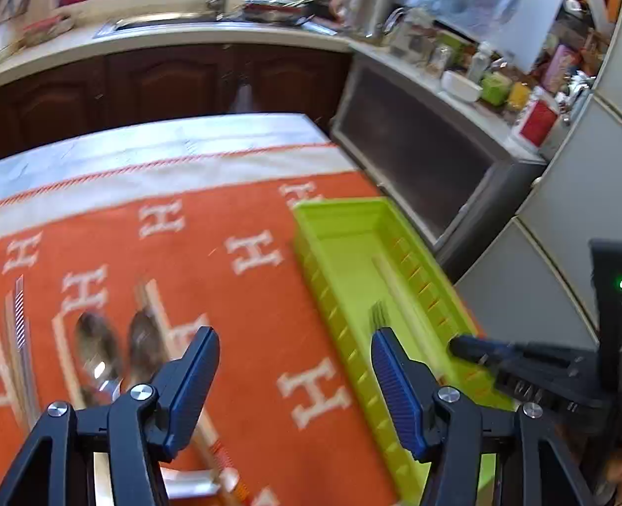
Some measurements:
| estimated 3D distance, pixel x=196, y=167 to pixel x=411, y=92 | 59 cm |
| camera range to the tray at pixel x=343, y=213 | 32 cm |
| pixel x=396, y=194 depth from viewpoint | 81 cm |
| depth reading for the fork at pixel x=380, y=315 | 28 cm |
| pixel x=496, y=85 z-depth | 63 cm |
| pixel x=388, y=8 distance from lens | 76 cm |
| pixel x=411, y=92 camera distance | 67 cm |
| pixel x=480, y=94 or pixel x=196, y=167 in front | pixel x=196, y=167 |
